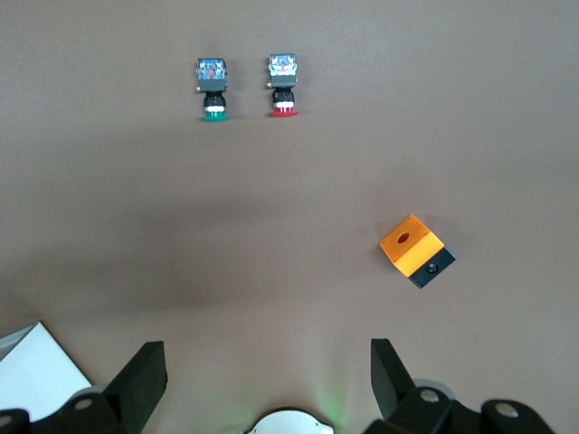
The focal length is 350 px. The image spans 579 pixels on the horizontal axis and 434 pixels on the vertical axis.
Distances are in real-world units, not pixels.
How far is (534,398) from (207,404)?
0.672 meters

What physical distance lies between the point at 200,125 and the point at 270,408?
0.555 metres

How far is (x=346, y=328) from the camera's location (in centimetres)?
63.5

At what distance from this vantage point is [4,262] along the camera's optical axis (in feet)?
1.804

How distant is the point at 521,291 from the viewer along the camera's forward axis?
24.69 inches

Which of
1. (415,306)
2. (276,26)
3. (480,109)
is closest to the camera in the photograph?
(276,26)

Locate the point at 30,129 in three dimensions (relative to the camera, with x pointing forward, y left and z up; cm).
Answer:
(48.4, 36.5, 12.4)

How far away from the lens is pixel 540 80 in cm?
49.8

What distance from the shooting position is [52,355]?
58.1cm

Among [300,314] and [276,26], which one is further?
[300,314]

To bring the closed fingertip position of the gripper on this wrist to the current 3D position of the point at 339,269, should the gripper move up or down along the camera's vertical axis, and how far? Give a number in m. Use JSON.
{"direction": "down", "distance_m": 0.027}

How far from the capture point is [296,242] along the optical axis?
1.866ft

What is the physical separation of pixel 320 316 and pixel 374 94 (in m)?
0.379

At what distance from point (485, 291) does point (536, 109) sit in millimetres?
313

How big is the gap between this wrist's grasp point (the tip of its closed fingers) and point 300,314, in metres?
0.468

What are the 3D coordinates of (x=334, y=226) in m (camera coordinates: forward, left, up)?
(0.562, -0.068, -0.013)

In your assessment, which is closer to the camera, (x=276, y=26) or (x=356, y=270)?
(x=276, y=26)

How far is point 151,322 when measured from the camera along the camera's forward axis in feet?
1.987

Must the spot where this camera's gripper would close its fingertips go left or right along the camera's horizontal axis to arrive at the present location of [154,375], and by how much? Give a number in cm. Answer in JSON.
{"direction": "left", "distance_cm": 4.4}

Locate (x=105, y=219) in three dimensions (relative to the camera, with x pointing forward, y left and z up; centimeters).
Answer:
(53.6, 28.7, -0.1)

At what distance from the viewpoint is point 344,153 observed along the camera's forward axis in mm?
521

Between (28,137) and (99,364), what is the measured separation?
0.407 metres

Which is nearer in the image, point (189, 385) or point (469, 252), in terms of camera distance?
point (469, 252)

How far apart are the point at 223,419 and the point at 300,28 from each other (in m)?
0.712

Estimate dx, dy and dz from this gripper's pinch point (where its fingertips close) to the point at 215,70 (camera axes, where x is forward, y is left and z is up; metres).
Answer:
(0.282, 0.086, 0.249)

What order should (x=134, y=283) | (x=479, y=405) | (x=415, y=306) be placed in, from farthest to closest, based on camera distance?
(x=479, y=405)
(x=415, y=306)
(x=134, y=283)

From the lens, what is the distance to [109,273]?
56.8 centimetres
